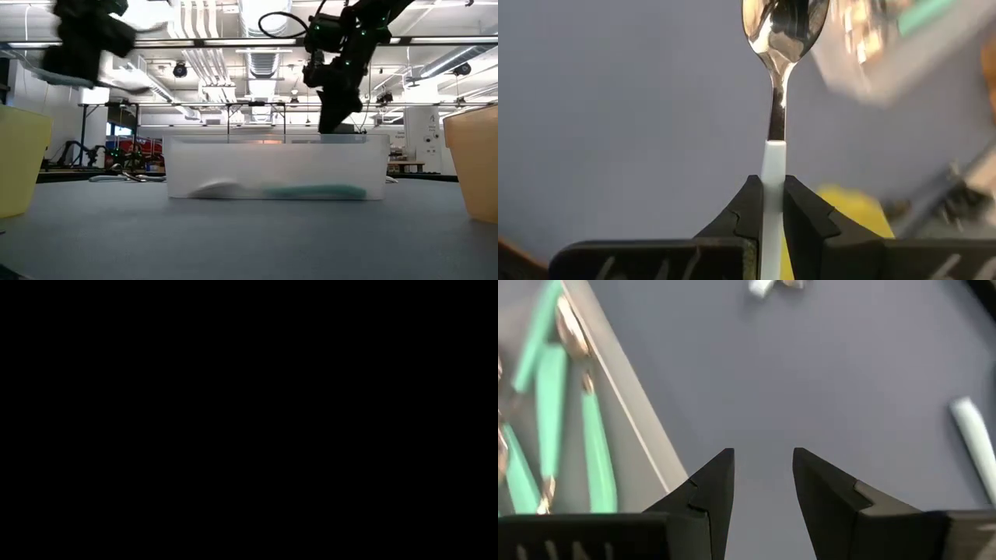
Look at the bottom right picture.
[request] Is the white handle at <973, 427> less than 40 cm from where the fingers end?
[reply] yes
